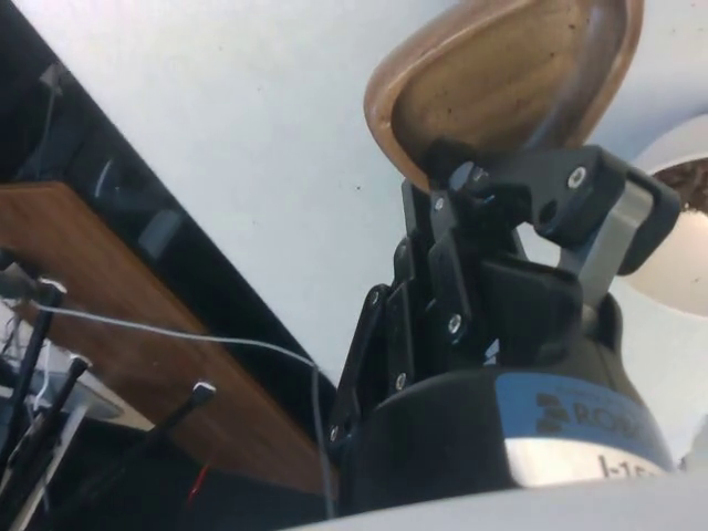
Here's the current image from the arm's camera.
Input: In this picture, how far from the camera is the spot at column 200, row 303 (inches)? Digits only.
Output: 32
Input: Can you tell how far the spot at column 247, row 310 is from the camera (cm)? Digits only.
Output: 75
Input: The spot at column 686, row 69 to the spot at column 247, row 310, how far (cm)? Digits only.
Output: 54
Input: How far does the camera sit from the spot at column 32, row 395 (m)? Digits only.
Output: 1.39
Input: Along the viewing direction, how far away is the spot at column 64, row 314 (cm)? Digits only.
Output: 97
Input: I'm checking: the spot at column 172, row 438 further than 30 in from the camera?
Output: yes
